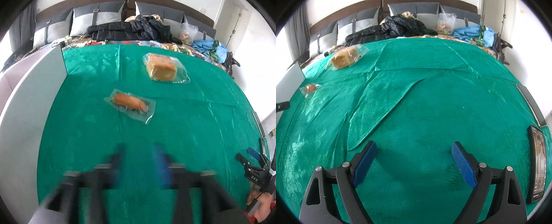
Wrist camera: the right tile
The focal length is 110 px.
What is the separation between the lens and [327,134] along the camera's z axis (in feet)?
0.396

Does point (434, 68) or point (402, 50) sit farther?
point (402, 50)

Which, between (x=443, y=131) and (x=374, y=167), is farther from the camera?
(x=443, y=131)

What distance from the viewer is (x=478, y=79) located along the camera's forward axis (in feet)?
0.657

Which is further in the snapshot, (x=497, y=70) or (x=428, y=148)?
(x=497, y=70)

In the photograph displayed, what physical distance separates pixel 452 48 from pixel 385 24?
0.759 metres

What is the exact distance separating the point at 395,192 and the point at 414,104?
11.8 cm

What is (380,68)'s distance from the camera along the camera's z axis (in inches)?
8.72

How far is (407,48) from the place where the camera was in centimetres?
31.3

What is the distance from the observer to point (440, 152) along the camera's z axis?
11.1 centimetres

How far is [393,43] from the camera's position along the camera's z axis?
1.189 feet

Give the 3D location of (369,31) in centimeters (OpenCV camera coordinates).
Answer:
(-39.8, -75.9, 69.8)

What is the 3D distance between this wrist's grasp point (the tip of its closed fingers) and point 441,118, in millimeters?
50

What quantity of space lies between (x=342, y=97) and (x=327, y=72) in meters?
0.212

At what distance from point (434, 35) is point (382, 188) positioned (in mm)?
1047

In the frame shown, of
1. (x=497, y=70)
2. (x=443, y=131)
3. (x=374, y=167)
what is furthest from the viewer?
(x=497, y=70)

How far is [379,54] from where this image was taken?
28.2cm

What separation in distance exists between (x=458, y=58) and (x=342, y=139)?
0.339 metres

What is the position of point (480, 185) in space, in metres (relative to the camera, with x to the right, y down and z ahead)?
(0.043, 0.046, 0.046)

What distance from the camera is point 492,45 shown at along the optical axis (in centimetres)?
68.3

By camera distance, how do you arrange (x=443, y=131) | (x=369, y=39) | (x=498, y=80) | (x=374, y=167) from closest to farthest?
(x=374, y=167), (x=443, y=131), (x=498, y=80), (x=369, y=39)

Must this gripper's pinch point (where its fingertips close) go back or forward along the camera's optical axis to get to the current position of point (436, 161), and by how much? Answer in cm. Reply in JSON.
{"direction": "back", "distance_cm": 2.5}

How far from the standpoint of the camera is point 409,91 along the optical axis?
17.0cm

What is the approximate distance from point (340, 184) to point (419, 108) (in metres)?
0.130

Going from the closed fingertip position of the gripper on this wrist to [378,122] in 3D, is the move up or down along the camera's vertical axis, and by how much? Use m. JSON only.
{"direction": "up", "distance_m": 0.025}

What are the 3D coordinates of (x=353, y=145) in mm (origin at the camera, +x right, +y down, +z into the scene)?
(-74, 39, 114)

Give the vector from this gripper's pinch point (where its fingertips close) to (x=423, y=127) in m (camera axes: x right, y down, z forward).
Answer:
(0.012, -0.020, 0.001)
